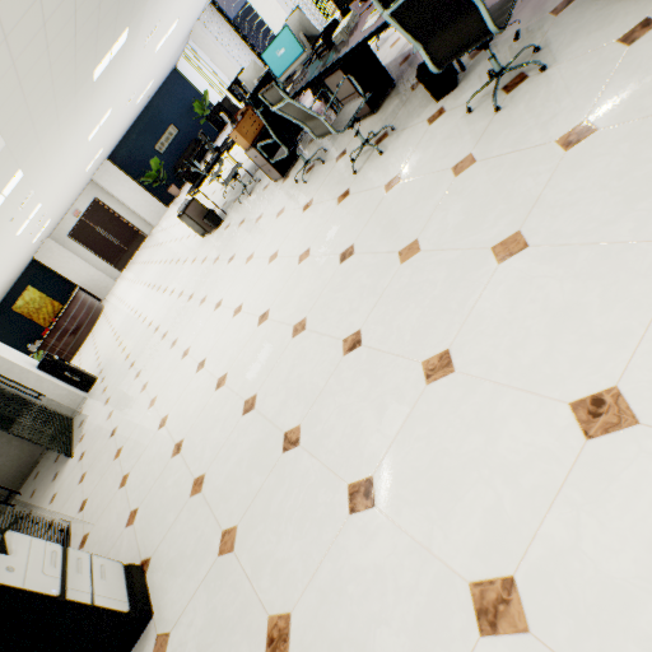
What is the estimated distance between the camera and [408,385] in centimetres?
218

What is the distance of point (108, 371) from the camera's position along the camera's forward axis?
7994 millimetres

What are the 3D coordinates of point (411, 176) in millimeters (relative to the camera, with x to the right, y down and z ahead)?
(684, -1209, 3508)

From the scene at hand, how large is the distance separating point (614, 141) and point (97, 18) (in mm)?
6123

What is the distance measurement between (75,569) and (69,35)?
5647 mm

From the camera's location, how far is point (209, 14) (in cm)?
1501

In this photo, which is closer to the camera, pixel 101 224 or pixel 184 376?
pixel 184 376

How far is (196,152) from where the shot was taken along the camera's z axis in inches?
690

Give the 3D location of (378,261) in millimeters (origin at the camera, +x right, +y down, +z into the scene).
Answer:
(375, -463, 3102)

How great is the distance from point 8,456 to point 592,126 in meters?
10.3

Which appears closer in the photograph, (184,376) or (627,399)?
(627,399)

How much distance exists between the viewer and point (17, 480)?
7841mm

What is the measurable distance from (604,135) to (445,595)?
2.32 meters

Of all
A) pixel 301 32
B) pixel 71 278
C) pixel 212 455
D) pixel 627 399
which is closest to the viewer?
pixel 627 399

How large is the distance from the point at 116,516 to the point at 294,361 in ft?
8.39

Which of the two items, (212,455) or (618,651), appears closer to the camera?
(618,651)

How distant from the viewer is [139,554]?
3076mm

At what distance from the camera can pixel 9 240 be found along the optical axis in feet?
30.0

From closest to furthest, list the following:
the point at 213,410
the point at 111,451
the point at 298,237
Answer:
1. the point at 213,410
2. the point at 298,237
3. the point at 111,451

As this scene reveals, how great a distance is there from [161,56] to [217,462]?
44.8ft

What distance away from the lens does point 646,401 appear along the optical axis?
142 cm

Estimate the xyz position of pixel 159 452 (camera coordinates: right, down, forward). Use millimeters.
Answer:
(-1696, 1292, 3925)

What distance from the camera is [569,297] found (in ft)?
6.07
